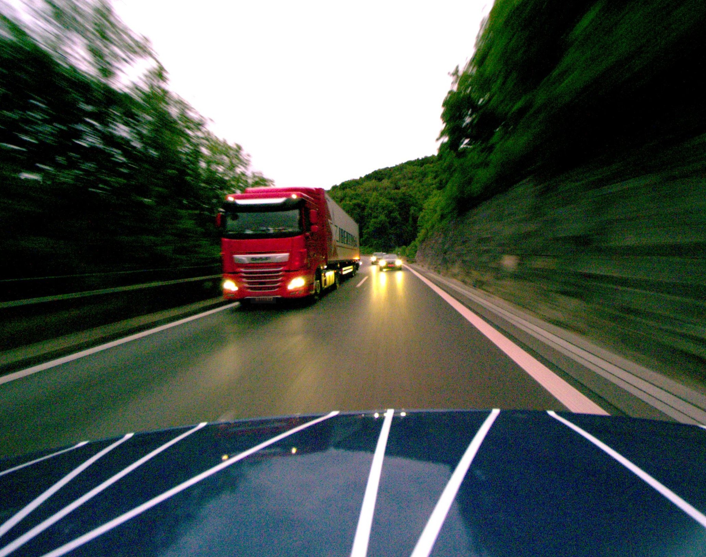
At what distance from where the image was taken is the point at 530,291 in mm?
6921

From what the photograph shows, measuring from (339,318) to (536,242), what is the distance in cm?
541

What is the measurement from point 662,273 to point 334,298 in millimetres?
9563

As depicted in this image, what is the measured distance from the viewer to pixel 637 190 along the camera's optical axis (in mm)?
4414

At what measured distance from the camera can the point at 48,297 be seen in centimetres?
1584

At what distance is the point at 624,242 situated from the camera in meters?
4.36

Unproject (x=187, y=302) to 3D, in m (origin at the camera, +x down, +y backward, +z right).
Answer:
(0.68, -10.15, -4.86)

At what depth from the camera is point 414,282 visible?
1552 centimetres

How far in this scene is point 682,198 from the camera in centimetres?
358

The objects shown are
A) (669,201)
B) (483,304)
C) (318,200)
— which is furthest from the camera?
(318,200)

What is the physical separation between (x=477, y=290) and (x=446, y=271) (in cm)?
694

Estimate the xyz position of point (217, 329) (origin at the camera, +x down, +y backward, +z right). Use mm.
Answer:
(1159, -7926, -3115)

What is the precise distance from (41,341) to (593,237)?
10.0 metres

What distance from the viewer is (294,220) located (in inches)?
424

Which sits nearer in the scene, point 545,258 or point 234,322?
point 545,258

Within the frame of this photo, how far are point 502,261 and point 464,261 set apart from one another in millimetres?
4986

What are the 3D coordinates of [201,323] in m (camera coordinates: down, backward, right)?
(1.12, -8.69, -3.79)

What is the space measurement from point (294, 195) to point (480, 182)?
33.3 feet

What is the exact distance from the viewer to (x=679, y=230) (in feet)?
11.4

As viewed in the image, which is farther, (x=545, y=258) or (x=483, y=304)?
(x=483, y=304)

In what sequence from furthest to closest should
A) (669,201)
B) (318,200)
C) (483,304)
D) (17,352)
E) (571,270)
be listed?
1. (318,200)
2. (483,304)
3. (17,352)
4. (571,270)
5. (669,201)

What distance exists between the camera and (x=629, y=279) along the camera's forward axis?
13.3 ft

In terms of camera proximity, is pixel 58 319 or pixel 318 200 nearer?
pixel 58 319
